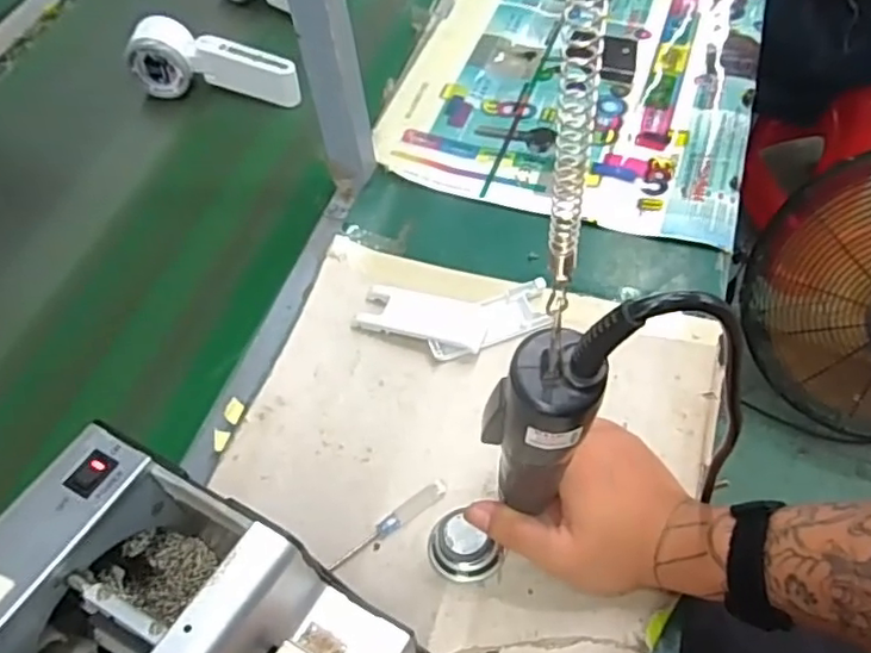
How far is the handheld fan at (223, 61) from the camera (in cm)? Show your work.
Edges: (126, 44), (299, 105)
Actual span ≈ 18.4 cm
Apparent span = sqrt((299 - 126)^2 + (105 - 44)^2) = 183 px
Focal length ≈ 710 px
Depth = focal length * actual span / apparent span = 710 * 18.4 / 183 = 71.4 cm
